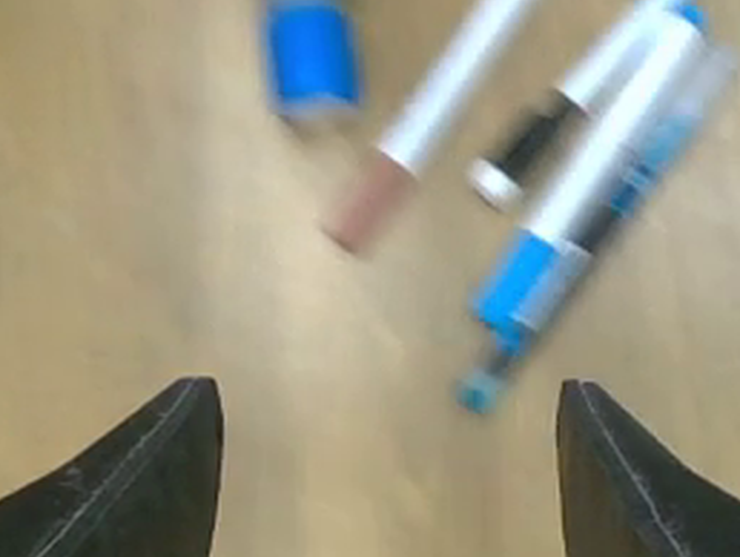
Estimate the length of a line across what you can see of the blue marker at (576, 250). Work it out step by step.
Physical size ~ 14.3 cm
Edges: (460, 403), (730, 49)
Size in the image = sqrt((730 - 460)**2 + (403 - 49)**2) = 445 px
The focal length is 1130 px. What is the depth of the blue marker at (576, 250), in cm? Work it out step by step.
Distance from the camera = focal length * physical size / size in the image = 1130 * 14.3 / 445 = 36.3 cm
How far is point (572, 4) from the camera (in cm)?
37.5
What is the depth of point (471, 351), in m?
0.35
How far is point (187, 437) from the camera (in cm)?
12.8
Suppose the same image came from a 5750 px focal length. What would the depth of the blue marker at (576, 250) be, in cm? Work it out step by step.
Distance from the camera = focal length * physical size / size in the image = 5750 * 14.3 / 445 = 184.8 cm
